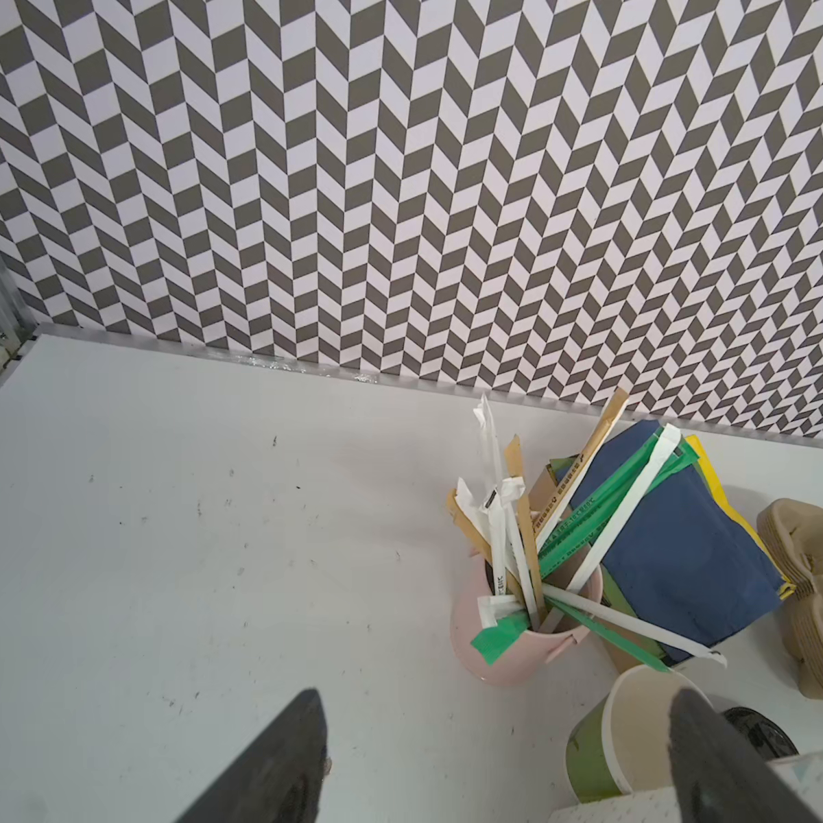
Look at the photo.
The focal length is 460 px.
Input: Would a gripper nudging the dark blue napkin at (686, 556) straight to the image's closest side edge push it left or right?
(A) right (B) left
Output: A
Input: Suppose the picture were reflected as in a mirror. Where would the open green cup at (621, 728) sit relative to the gripper, right or left?
(A) right (B) left
Output: B
